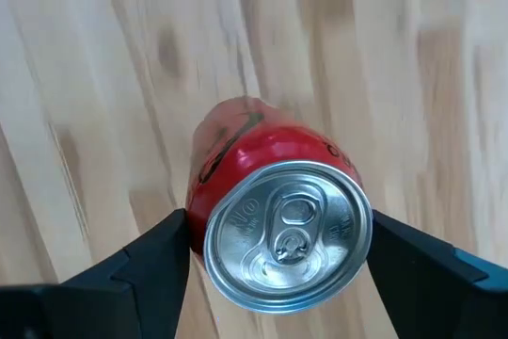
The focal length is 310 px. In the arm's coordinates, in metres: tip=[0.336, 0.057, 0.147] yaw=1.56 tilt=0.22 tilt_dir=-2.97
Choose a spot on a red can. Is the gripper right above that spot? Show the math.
Red can: pixel (259, 152)
Going straight down, the gripper lands at: (284, 222)
Offset right in the picture ~ -0.009 m
Offset up in the picture ~ 0.027 m
Picture right, in the arm's axes = (cos(yaw), sin(yaw)) = (cos(1.56), sin(1.56)) = (0.011, 1.000)
Picture up, in the arm's axes = (-sin(yaw), cos(yaw)) = (-1.000, 0.011)
Move = offset right * picture right + offset up * picture up = -0.009 * (0.011, 1.000) + 0.027 * (-1.000, 0.011) = (-0.027, -0.009) m
Goal = tip + move = (0.336, 0.057) + (-0.027, -0.009) = (0.309, 0.048) m
Length of the move = sqrt((-0.027)**2 + (-0.009)**2) = 0.028 m
Lined up (within 0.02 m)? 0.028 >= 0.02, so no
